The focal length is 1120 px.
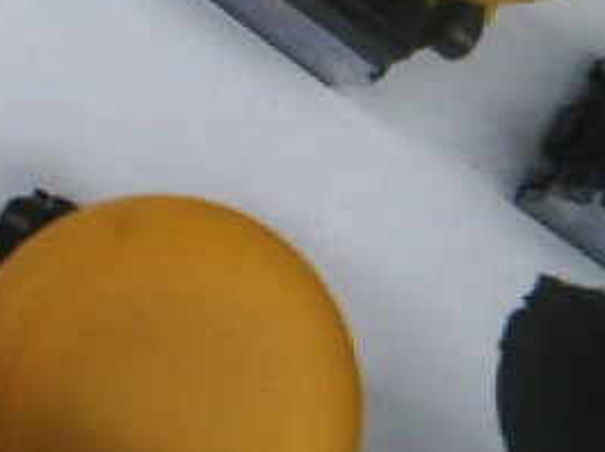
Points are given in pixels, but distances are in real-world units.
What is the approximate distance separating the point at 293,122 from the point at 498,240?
40mm

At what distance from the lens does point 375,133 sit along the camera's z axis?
187mm

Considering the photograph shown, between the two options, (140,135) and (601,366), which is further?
(140,135)

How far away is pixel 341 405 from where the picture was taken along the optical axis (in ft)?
0.346

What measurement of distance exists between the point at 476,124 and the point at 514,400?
77 millimetres

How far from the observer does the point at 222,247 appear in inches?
4.02

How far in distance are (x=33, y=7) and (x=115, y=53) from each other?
1.5 cm

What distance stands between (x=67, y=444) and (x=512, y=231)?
0.111 meters

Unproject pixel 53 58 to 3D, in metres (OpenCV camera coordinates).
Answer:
(-0.039, -0.026, 0.171)

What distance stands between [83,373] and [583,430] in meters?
0.046

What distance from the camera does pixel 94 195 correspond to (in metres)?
0.174

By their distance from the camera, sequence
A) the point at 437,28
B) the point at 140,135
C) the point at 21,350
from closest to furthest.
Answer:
the point at 21,350 → the point at 437,28 → the point at 140,135

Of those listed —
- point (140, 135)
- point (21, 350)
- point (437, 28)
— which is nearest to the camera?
point (21, 350)

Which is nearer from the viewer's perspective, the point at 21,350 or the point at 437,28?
the point at 21,350

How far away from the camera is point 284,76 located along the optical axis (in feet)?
0.597

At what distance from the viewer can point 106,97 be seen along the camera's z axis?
17.4 centimetres

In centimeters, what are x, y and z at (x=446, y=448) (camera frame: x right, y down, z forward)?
(2.3, 3.5, 19.0)

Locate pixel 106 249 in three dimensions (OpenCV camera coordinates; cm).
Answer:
(-1.7, 0.2, 10.0)

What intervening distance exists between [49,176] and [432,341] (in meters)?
0.068

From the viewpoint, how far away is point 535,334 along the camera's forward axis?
0.120 m

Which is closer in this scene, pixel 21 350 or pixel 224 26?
pixel 21 350

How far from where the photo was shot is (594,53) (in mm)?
198

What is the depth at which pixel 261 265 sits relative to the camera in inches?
4.06
